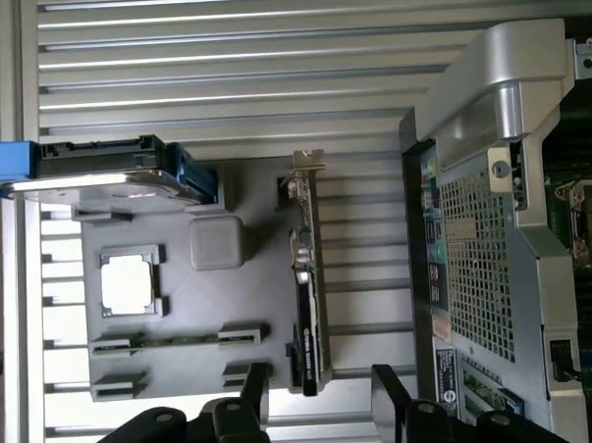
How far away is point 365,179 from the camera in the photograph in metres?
0.361

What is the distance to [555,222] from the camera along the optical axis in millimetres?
337

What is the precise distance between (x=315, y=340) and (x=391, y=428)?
170mm

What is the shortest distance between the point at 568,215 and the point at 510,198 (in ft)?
0.590

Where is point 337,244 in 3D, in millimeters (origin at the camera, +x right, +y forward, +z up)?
(38, 359, -22)

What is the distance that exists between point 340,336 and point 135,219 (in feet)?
0.709

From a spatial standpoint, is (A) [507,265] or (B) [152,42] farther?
(B) [152,42]

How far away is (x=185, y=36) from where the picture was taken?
1.212 feet

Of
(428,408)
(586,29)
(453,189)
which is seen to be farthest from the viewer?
(453,189)

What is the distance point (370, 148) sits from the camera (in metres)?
0.362

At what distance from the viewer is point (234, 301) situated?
0.349 meters

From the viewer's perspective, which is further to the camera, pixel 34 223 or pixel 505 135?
pixel 34 223

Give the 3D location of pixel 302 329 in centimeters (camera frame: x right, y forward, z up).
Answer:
(0.5, 27.2, -7.7)

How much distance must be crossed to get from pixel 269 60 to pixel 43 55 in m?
0.220

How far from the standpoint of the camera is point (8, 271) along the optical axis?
0.350 meters

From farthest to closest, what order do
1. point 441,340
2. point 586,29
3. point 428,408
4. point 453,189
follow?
point 441,340 > point 453,189 > point 586,29 > point 428,408

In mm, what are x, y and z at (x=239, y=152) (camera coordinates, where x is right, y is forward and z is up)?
(-53, 362, 65)

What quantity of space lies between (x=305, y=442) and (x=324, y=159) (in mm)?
261

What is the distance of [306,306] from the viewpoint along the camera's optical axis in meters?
0.272

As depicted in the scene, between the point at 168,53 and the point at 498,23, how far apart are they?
12.41 inches

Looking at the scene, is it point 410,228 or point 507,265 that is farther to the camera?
point 410,228

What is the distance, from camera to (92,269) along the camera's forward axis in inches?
13.60

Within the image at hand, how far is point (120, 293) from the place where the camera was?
0.333 meters
